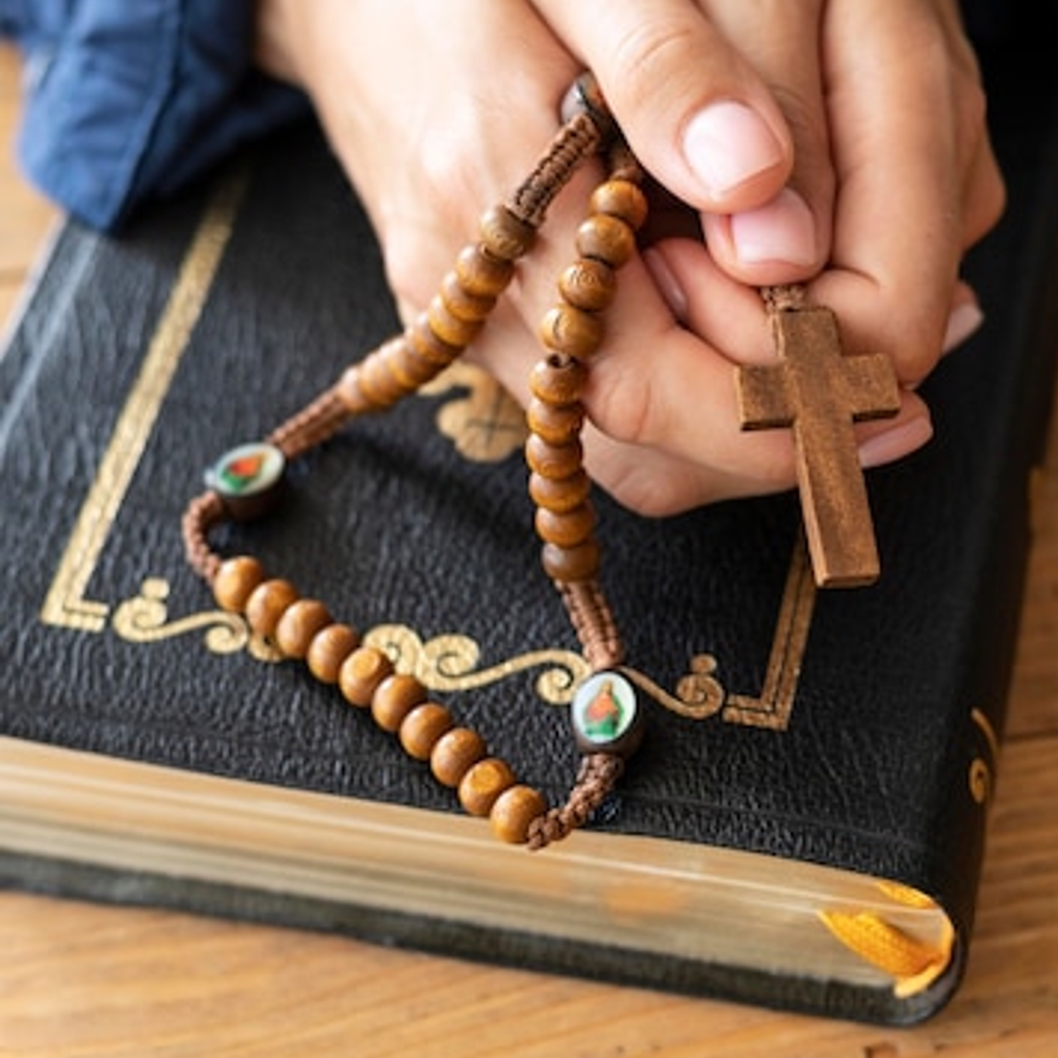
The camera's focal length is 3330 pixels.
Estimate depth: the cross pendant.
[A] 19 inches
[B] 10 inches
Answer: A
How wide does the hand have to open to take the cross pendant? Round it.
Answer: 1 inch
